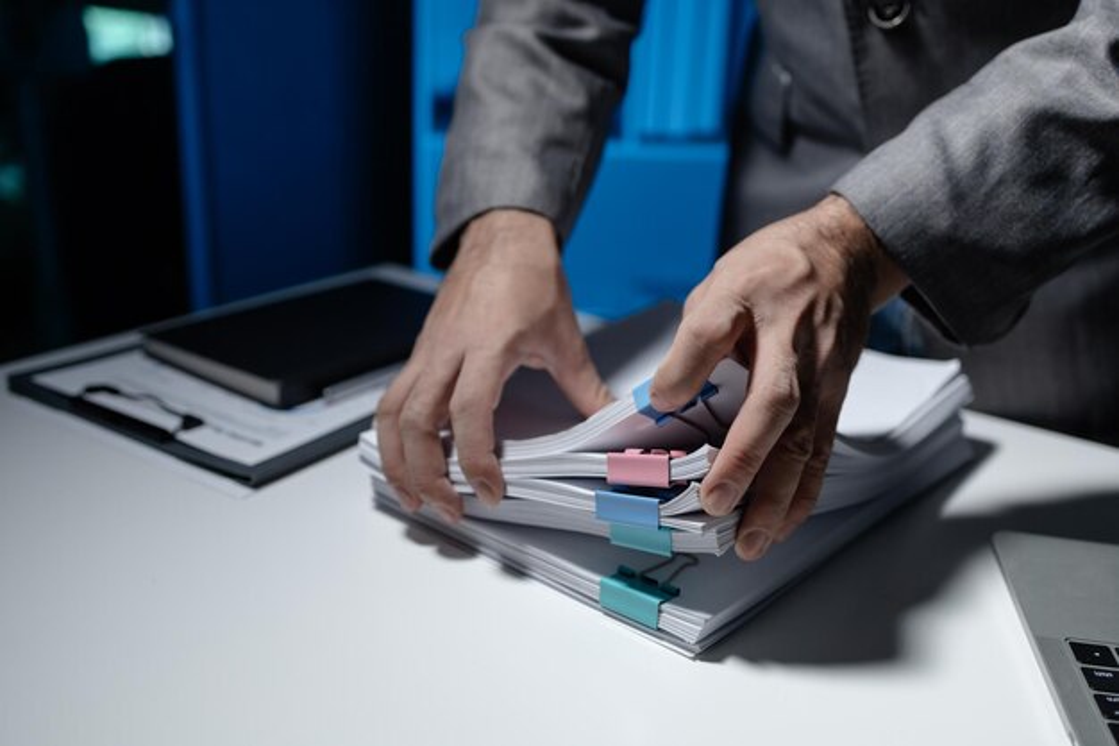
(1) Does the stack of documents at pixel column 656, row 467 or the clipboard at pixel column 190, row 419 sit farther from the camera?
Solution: The clipboard
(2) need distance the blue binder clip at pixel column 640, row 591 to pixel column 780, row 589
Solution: 8.7 cm
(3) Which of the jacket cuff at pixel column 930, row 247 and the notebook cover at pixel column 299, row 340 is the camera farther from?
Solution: The notebook cover
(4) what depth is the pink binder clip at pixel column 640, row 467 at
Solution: 68.5 cm
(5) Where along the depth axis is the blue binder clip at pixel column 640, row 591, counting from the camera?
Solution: 70.4 cm
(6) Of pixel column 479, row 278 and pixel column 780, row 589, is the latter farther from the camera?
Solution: No
